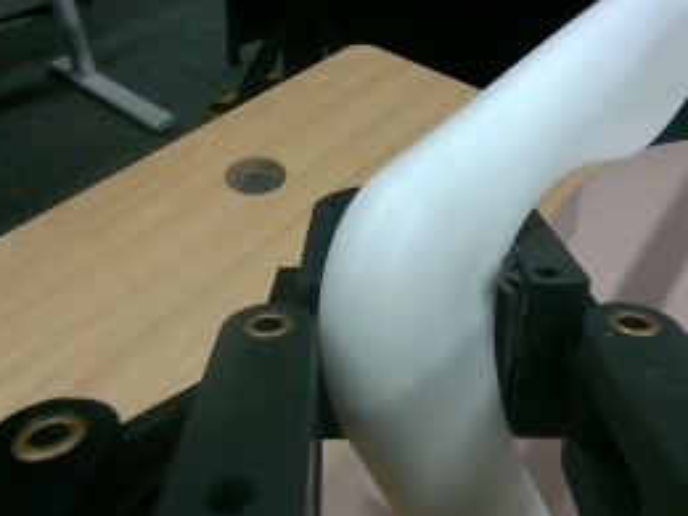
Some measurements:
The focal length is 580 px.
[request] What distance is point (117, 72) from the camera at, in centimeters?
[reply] It's roughly 185.7 centimeters from the lens.
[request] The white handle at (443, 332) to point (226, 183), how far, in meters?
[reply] I'd say 0.409 meters.
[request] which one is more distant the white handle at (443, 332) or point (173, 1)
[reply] Looks like point (173, 1).
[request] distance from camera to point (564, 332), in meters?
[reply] Maybe 0.082 meters.
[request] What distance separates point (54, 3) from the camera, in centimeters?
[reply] Looks like 160.2 centimeters.
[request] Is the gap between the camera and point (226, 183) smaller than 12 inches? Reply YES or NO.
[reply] NO.
